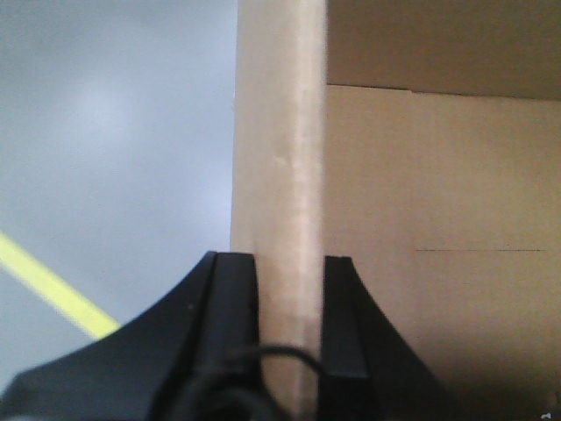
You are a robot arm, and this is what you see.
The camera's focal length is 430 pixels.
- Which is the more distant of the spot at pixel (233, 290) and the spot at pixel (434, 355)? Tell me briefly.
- The spot at pixel (434, 355), by depth.
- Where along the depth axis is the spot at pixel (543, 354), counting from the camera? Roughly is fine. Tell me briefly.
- 32 centimetres, roughly.
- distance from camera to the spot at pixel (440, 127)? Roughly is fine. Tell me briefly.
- Maybe 35 centimetres.
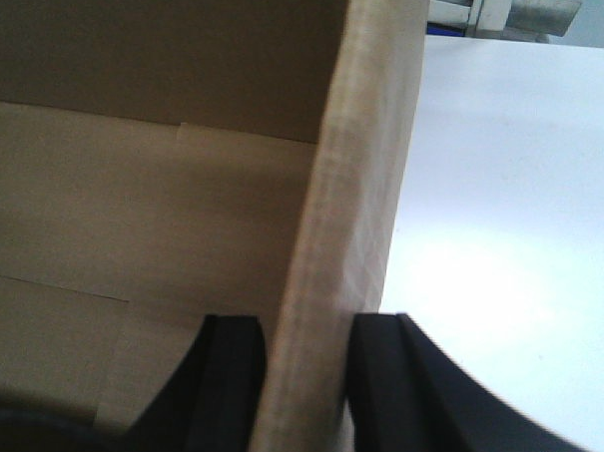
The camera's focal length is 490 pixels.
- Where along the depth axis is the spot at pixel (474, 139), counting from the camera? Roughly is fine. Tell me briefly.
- 61 centimetres, roughly.
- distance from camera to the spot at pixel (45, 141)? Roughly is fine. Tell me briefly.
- Maybe 38 centimetres.
